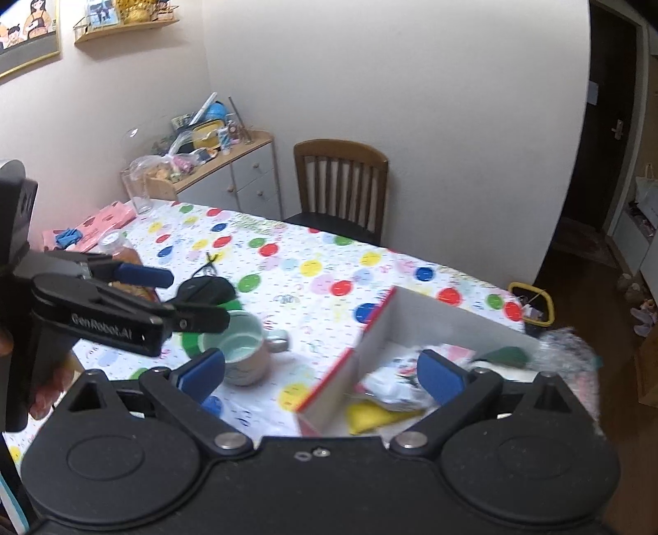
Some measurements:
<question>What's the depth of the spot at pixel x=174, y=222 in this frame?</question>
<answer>78.0 centimeters</answer>
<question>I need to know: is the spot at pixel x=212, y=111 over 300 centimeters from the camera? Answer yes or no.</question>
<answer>no</answer>
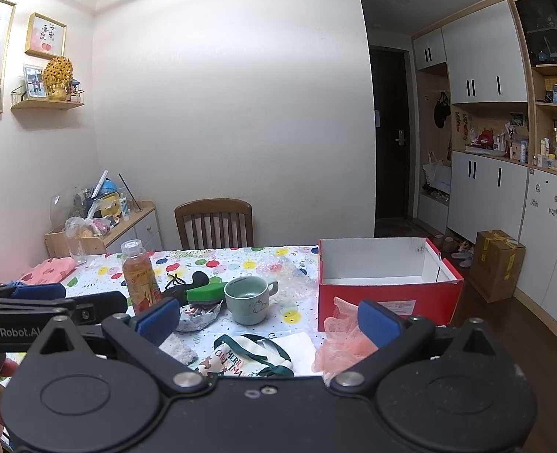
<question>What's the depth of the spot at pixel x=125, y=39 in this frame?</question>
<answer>115.7 centimeters</answer>
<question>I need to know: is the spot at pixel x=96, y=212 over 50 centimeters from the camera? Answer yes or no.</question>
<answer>yes</answer>
